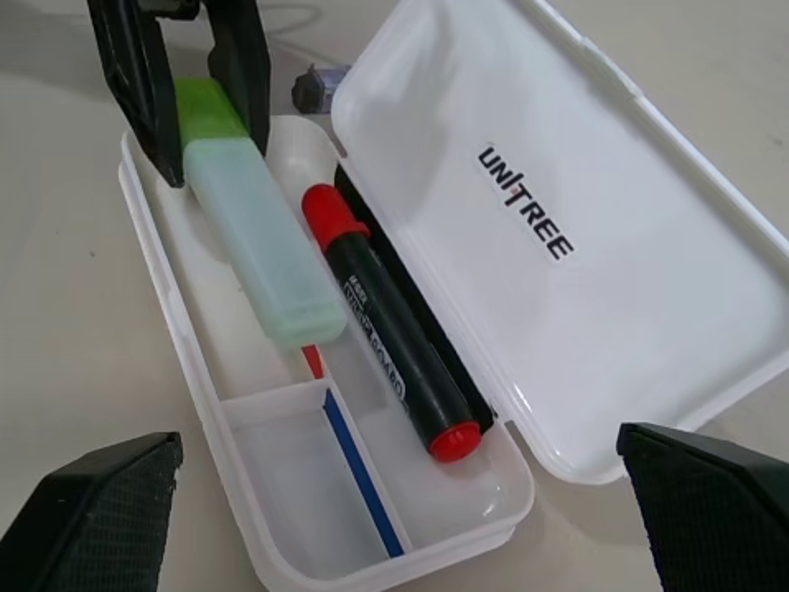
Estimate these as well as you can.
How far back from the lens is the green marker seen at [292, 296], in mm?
Approx. 188 mm

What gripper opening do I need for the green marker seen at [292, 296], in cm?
Approx. 2.5 cm

